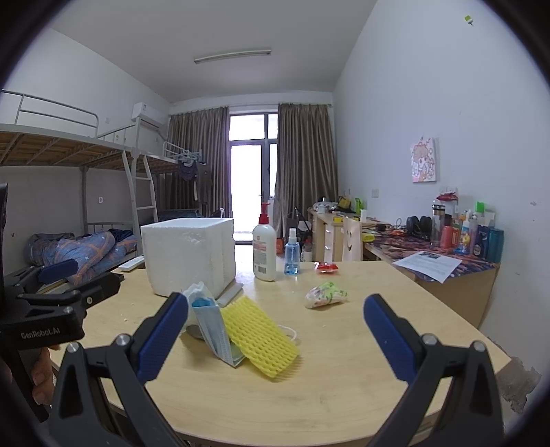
Check whether the width of the small wrapped packet is under 110 millimeters. (yes/no) yes
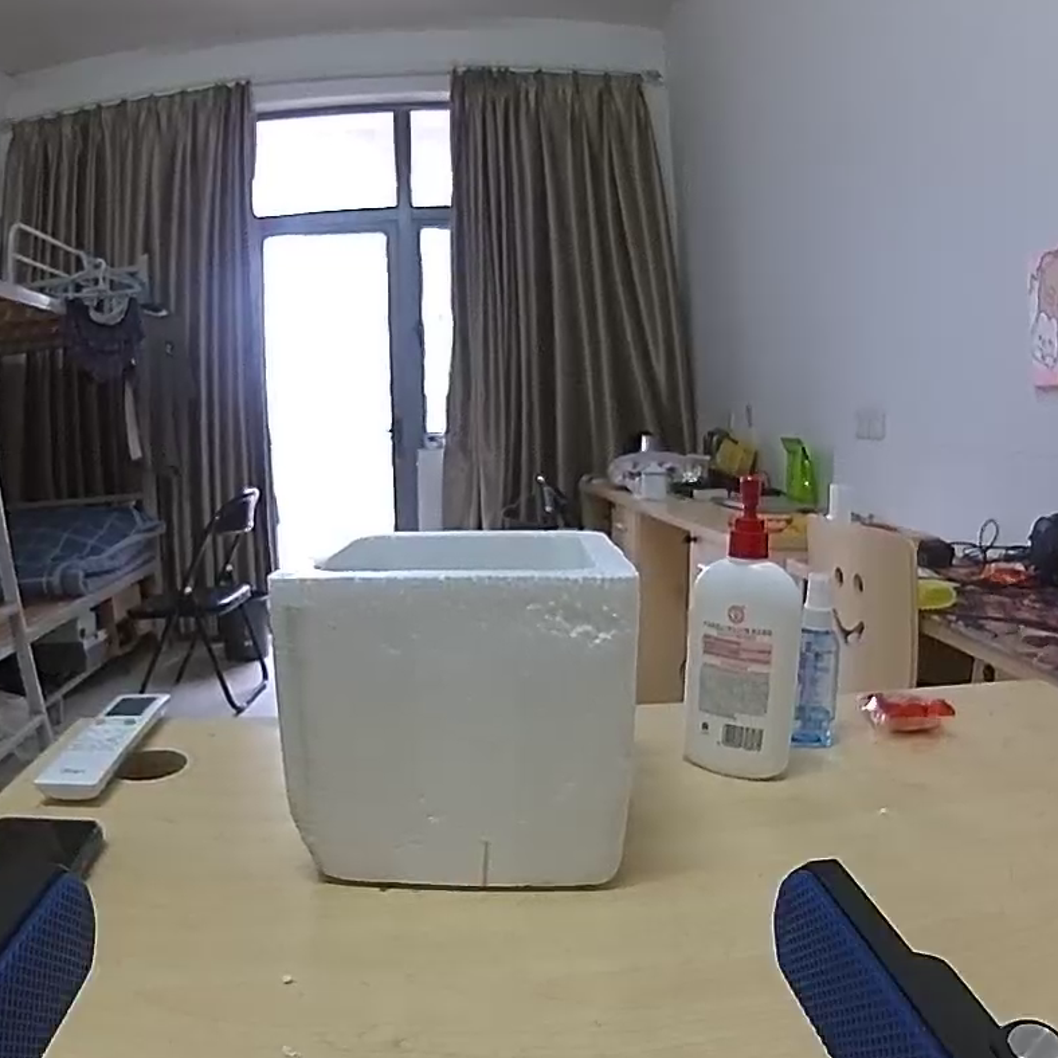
Check whether the width of the white styrofoam box is under 70 millimeters. (yes/no) no
